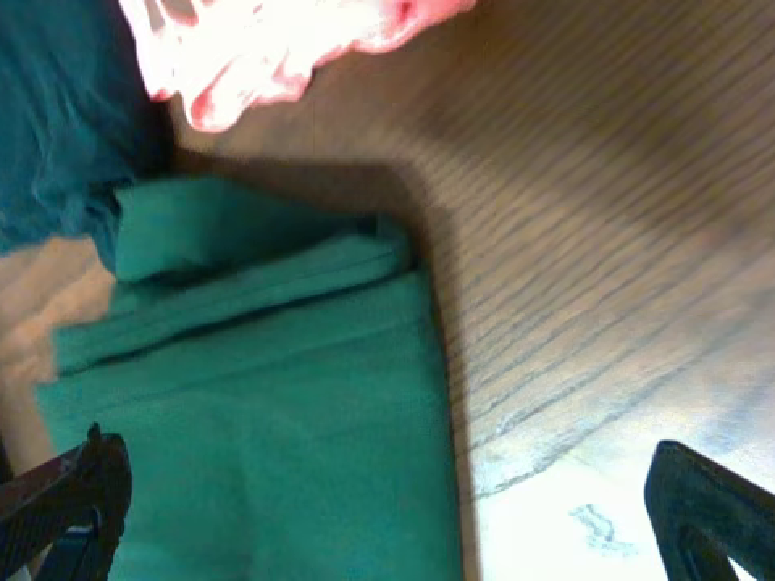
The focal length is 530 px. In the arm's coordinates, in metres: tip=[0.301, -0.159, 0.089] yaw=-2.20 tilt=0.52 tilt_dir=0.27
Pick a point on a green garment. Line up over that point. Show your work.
Green garment: pixel (257, 363)
Spot straight below the gripper: (502, 358)
Gap right in the picture ~ -0.061 m
Gap up in the picture ~ 0.005 m
Picture right, in the arm's axes = (cos(yaw), sin(yaw)) = (cos(-2.20), sin(-2.20)) = (-0.589, -0.808)
Picture up, in the arm's axes = (-sin(yaw), cos(yaw)) = (0.808, -0.589)
Move = gap right * picture right + gap up * picture up = -0.061 * (-0.589, -0.808) + 0.005 * (0.808, -0.589) = (0.040, 0.046) m
Target = tip + move = (0.301, -0.159) + (0.040, 0.046) = (0.341, -0.113) m
Distance to move = sqrt(0.040**2 + 0.046**2) = 0.061 m
Lined up before the move (within 0.02 m)? 0.061 >= 0.02, so no
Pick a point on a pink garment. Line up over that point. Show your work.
Pink garment: pixel (233, 58)
Spot straight below the gripper: (502, 358)
Gap right in the picture ~ -0.082 m
Gap up in the picture ~ 0.100 m
Picture right, in the arm's axes = (cos(yaw), sin(yaw)) = (cos(-2.20), sin(-2.20)) = (-0.589, -0.808)
Picture up, in the arm's axes = (-sin(yaw), cos(yaw)) = (0.808, -0.589)
Move = gap right * picture right + gap up * picture up = -0.082 * (-0.589, -0.808) + 0.100 * (0.808, -0.589) = (0.129, 0.007) m
Target = tip + move = (0.301, -0.159) + (0.129, 0.007) = (0.430, -0.152) m
Distance to move = sqrt(0.129**2 + 0.007**2) = 0.129 m
Lined up before the move (within 0.02 m)? 0.129 >= 0.02, so no
